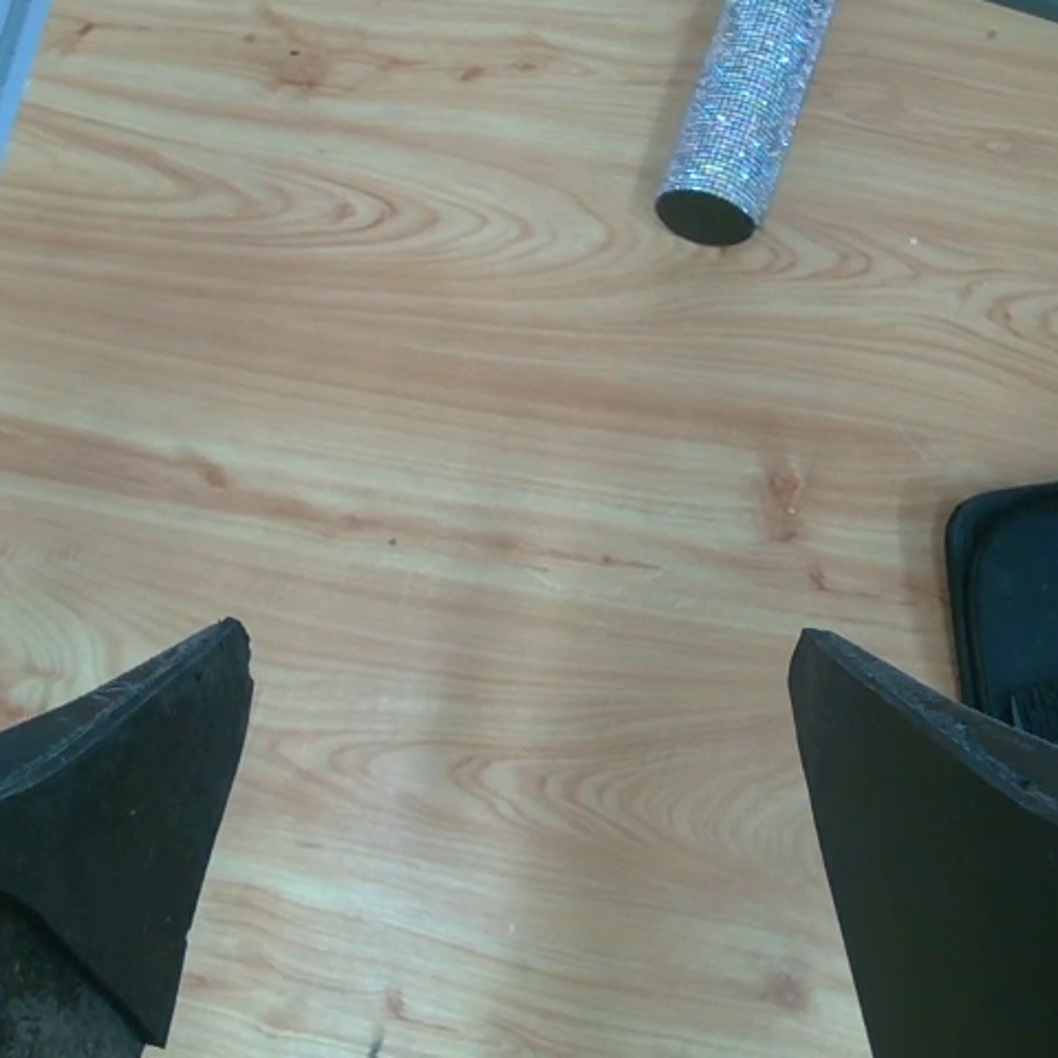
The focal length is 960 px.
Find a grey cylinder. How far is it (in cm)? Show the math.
Pixel: (708, 153)
Endpoints: (694, 97), (792, 130)
Apparent span = √((792 - 694)² + (130 - 97)²) = 103 px
Real span ≈ 3.8 cm
Depth = focal length × real span / apparent span = 960 × 3.8 / 103 = 35.4 cm
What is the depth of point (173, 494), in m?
0.351
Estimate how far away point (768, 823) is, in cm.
32.9
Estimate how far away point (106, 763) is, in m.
0.097
